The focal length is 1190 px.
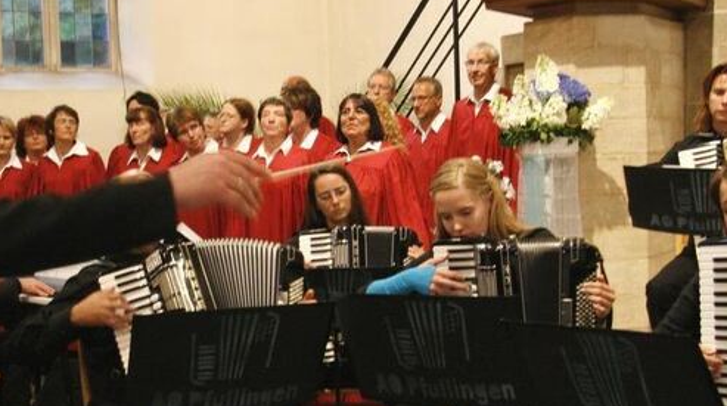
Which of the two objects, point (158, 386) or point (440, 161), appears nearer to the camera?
point (158, 386)

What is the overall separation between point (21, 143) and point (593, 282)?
6.52 m

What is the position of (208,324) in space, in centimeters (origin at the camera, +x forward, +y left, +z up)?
(344, 45, -35)

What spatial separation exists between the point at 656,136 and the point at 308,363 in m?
4.04

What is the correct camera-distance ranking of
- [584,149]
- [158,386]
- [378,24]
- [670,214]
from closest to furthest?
1. [158,386]
2. [670,214]
3. [584,149]
4. [378,24]

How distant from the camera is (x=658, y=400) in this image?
280 centimetres

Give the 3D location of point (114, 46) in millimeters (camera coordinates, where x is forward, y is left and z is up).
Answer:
(12595, 2638, 1655)

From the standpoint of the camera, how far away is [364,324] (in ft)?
11.9

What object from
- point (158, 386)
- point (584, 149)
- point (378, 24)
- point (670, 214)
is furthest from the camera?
point (378, 24)

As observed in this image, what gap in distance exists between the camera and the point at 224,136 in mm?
7934

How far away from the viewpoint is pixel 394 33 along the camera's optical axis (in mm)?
11853

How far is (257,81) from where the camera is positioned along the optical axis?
1269cm

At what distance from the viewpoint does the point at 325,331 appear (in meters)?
3.61

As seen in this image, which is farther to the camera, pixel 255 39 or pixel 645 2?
pixel 255 39

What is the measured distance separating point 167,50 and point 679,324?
9439 mm

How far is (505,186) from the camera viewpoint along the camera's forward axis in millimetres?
6990

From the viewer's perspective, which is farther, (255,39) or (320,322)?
(255,39)

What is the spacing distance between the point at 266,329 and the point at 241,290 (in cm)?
52

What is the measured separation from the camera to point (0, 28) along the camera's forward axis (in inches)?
481

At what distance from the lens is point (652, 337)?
2.74 meters

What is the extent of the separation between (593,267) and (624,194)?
330 cm

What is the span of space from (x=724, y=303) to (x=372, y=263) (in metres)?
1.98

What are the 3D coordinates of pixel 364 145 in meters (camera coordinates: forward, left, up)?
(6.70, -0.01, 0.32)
